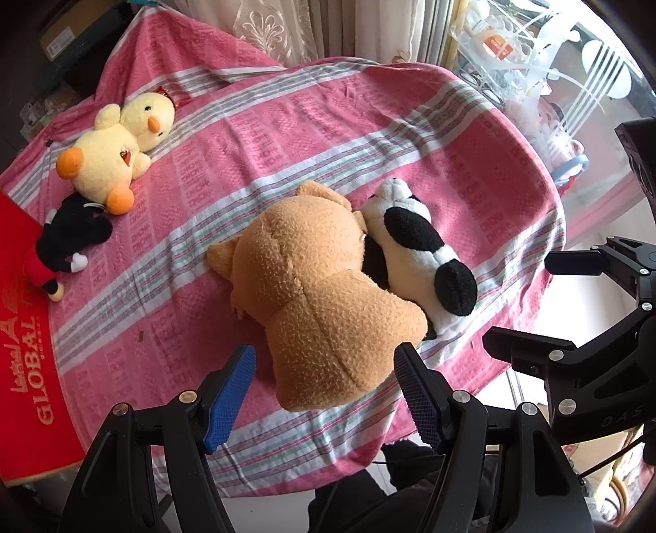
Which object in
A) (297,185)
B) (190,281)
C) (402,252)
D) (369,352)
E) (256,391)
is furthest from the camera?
(297,185)

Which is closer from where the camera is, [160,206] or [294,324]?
[294,324]

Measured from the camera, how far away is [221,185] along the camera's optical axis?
298 millimetres

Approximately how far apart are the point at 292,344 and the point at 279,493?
0.695 feet

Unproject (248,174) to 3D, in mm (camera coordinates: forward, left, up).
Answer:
(300, 101, 138)

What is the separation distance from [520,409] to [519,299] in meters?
0.271

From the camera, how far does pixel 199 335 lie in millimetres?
251

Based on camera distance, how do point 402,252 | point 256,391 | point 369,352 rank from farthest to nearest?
1. point 256,391
2. point 402,252
3. point 369,352

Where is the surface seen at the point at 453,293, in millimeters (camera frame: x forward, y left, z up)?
(180, -100, -11)

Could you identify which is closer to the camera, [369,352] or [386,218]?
[369,352]

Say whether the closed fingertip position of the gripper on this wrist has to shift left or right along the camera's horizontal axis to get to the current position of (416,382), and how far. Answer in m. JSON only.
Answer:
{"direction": "right", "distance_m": 0.036}

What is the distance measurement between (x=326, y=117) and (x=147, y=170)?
0.312 m

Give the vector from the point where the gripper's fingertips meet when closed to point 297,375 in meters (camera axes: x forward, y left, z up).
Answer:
(0.020, 0.018, -0.025)

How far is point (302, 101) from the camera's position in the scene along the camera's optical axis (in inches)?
13.70

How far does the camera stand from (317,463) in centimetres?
21.5

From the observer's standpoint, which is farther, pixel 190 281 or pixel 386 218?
pixel 190 281

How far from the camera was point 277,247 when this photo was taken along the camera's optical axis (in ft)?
0.572

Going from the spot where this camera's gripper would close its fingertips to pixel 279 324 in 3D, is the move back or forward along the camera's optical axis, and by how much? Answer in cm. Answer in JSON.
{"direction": "forward", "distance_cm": 3.8}

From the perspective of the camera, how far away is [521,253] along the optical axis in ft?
0.839

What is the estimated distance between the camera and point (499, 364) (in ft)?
0.787

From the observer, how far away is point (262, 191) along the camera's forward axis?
292mm

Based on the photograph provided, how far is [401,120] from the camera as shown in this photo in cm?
31.9

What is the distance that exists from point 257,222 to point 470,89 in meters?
0.383

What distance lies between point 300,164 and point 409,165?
0.147m

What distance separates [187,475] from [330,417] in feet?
0.692

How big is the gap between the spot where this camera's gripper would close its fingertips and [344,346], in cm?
1.9

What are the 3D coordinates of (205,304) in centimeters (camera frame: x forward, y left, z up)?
(25.9, 13.4, -2.8)
